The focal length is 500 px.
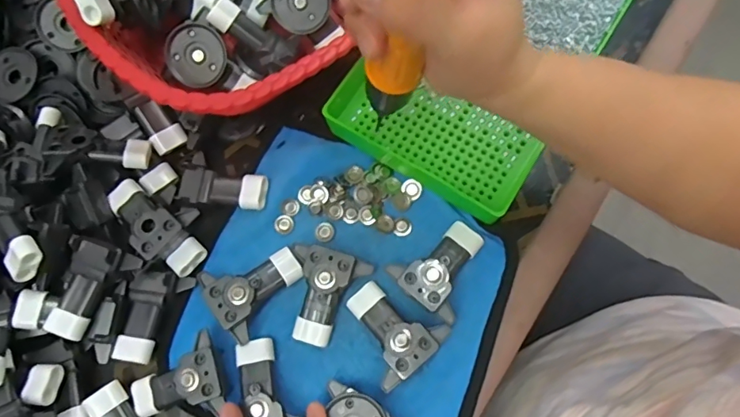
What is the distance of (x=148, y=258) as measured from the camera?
1.111ft

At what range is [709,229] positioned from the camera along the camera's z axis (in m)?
0.285

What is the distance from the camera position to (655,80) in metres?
0.259

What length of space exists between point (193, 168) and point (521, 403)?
0.970ft

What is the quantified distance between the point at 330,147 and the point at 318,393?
17.9cm

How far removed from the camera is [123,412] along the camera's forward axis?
330 millimetres

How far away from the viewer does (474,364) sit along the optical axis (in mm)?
334

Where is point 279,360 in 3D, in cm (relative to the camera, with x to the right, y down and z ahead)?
(-6.3, 10.5, 34.7)

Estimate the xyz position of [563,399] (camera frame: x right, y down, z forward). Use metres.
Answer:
(0.128, 0.126, 0.329)

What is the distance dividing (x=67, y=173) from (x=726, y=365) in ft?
1.429

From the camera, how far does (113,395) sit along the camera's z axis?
0.331m

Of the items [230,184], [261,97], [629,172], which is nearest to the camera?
[629,172]

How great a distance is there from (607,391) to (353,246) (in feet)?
0.629

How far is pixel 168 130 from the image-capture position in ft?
1.238

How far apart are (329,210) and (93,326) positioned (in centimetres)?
17.7

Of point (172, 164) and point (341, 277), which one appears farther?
point (172, 164)

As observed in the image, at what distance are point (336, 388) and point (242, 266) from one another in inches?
4.36

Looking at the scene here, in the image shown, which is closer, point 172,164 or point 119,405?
point 119,405

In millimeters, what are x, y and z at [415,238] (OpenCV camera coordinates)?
(33, 22, 362)

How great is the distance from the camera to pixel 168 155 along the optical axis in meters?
0.391

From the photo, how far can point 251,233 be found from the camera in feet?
1.216

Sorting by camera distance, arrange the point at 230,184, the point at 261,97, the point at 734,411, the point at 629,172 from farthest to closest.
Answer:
1. the point at 230,184
2. the point at 261,97
3. the point at 629,172
4. the point at 734,411
